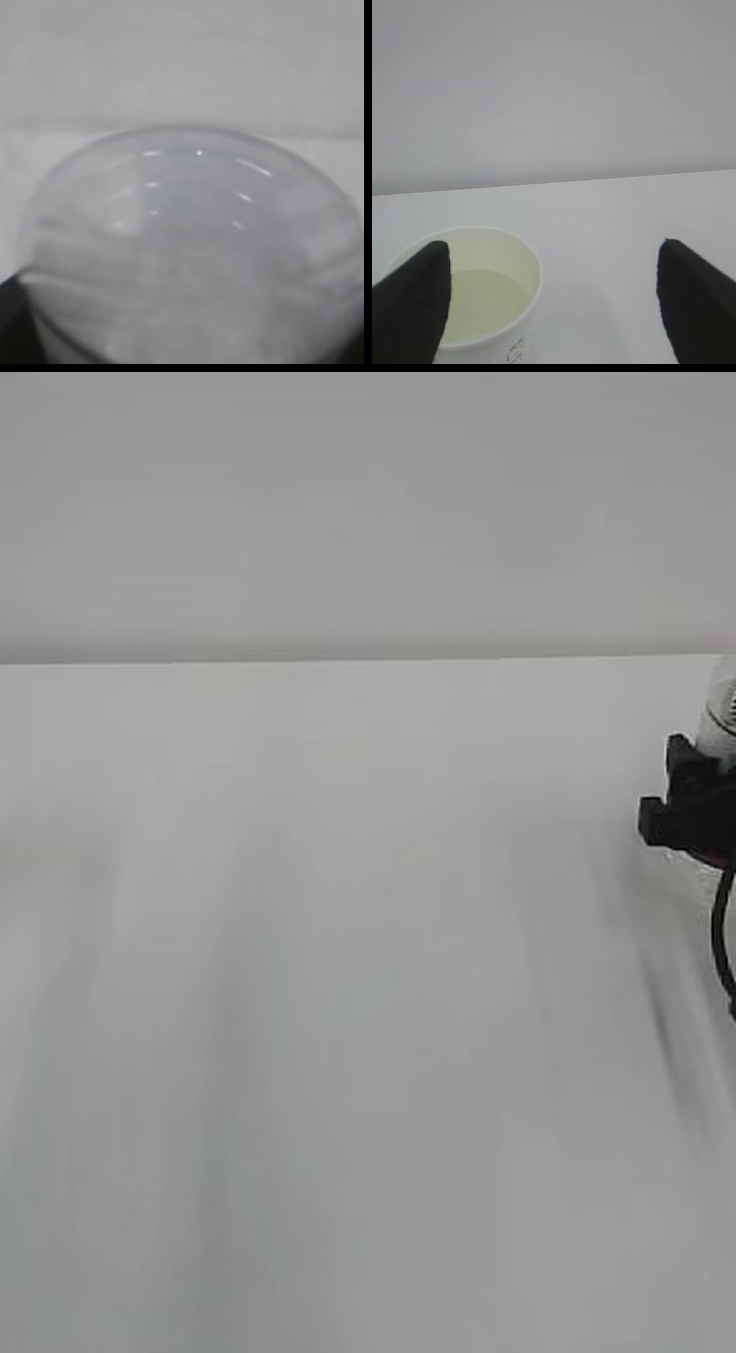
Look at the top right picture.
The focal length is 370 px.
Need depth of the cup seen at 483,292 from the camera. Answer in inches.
approx. 9.6 inches
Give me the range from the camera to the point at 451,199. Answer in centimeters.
approx. 47.2 centimeters
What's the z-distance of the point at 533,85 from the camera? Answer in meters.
approx. 0.454 meters
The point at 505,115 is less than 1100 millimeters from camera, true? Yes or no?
yes
